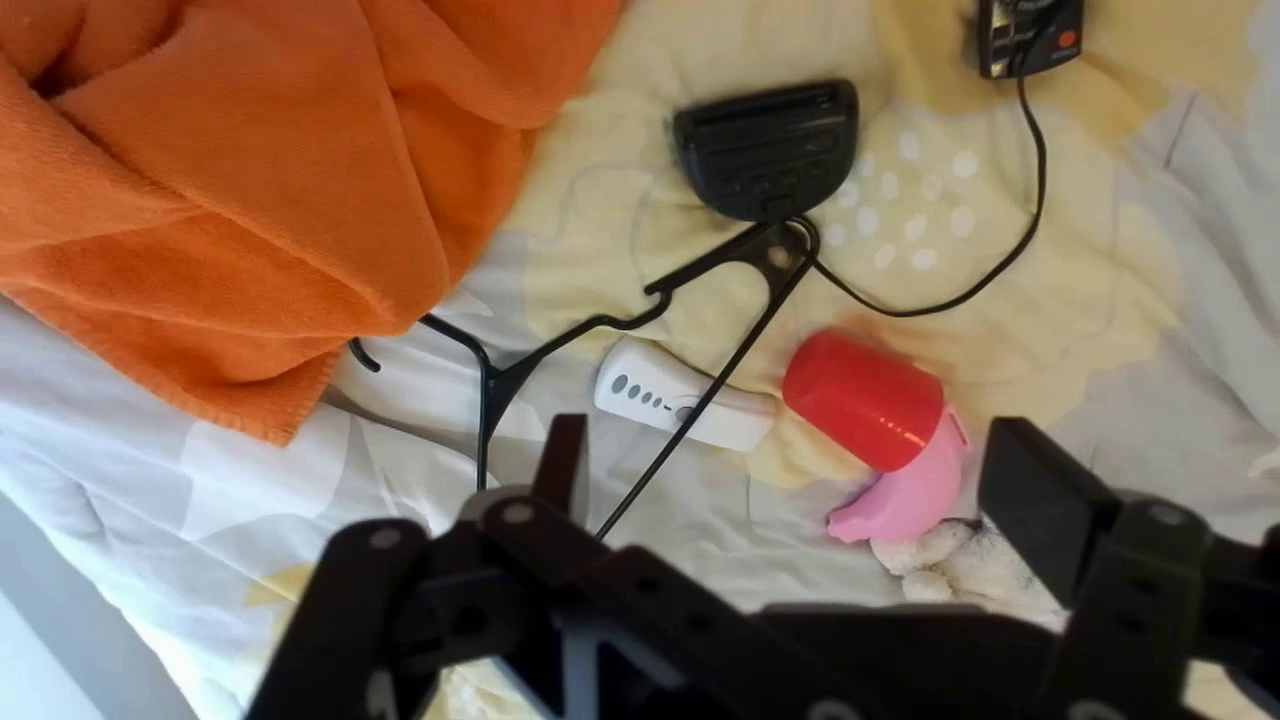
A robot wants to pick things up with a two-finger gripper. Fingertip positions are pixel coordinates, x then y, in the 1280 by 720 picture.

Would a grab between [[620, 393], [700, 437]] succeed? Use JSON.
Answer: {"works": false, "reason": "off_balance"}

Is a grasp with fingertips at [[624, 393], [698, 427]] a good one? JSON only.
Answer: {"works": false, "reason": "off_balance"}

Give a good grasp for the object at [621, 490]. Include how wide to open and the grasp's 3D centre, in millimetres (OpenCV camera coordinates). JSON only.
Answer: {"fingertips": [[596, 427], [670, 467]], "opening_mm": 66, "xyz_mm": [-8, 63, 543]}

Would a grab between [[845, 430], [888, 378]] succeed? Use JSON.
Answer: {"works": false, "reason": "too_narrow"}

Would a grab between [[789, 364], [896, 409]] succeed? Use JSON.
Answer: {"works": false, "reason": "finger_hits_object"}

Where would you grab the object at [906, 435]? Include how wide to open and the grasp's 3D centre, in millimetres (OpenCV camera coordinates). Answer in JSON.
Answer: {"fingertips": [[831, 447], [904, 358]], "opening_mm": 84, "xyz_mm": [149, 28, 494]}

